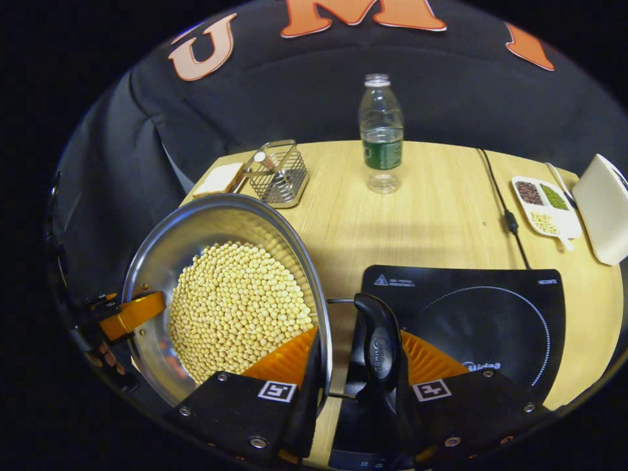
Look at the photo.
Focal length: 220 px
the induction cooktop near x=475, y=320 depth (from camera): 14.8 centimetres
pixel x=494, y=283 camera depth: 16.1 centimetres
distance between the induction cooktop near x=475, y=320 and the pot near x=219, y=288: 28.2 centimetres
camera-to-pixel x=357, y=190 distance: 35.1 centimetres
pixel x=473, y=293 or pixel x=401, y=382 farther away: pixel x=473, y=293
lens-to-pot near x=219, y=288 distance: 22.2 centimetres
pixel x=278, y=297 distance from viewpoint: 20.0 centimetres
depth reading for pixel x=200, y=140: 60.2 centimetres
